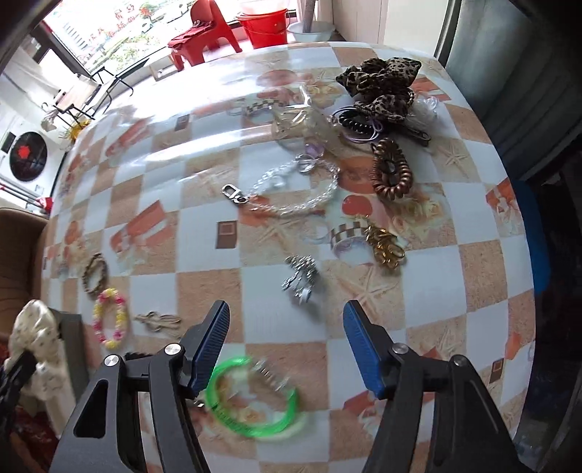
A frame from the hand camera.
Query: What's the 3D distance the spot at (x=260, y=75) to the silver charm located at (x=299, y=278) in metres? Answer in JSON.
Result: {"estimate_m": 0.269}
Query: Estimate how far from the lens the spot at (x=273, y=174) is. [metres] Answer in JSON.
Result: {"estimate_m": 0.203}
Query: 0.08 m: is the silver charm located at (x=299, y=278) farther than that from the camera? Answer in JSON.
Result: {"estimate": true}
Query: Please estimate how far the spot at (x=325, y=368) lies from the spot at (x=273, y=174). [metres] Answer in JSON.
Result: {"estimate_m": 0.177}
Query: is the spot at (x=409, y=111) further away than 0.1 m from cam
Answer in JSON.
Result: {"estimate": true}
